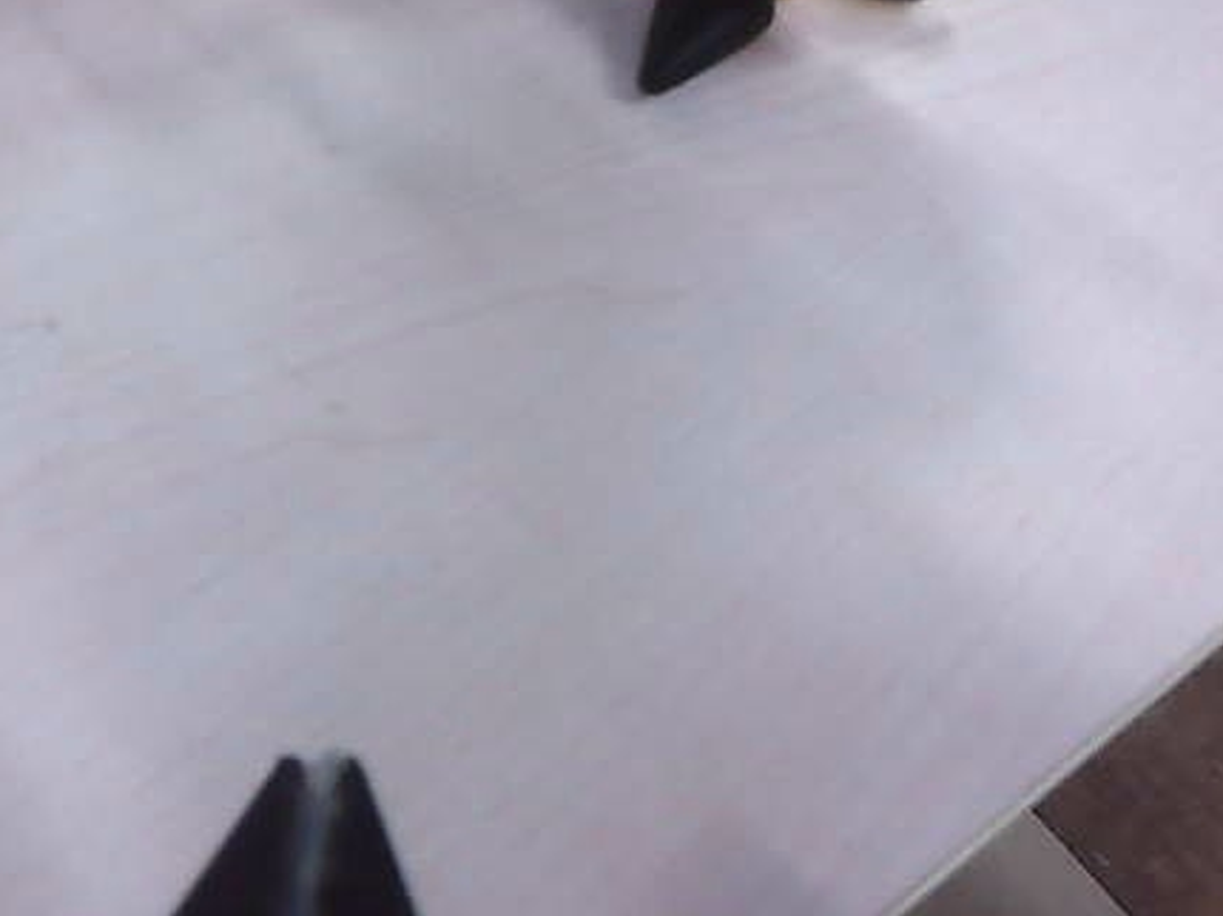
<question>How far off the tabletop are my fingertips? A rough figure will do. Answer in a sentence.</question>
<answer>The drop is 6 centimetres.</answer>
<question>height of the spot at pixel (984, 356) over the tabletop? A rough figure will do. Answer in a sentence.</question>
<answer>It's 0 centimetres up.</answer>
